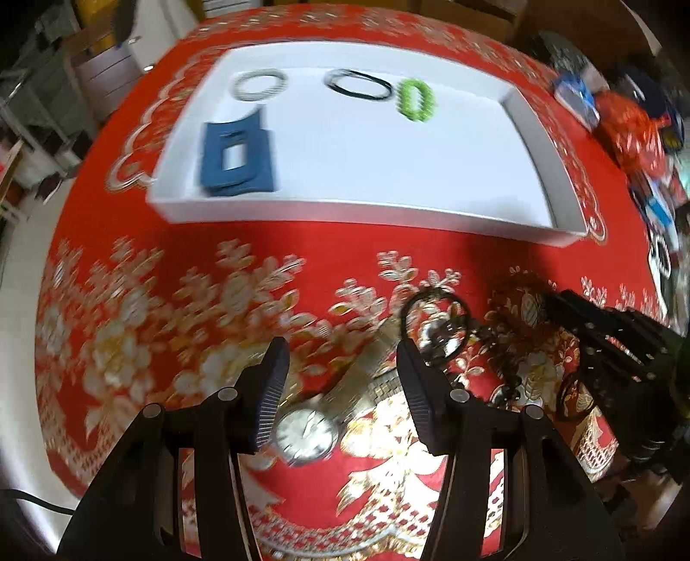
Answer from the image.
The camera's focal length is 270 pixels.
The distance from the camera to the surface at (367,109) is 19.9 cm.
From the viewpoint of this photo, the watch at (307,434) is 12.6 cm away.
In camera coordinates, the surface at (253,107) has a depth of 19.4 cm.
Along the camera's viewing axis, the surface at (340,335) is 15.1 cm out.
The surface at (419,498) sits 12.5 cm from the camera.
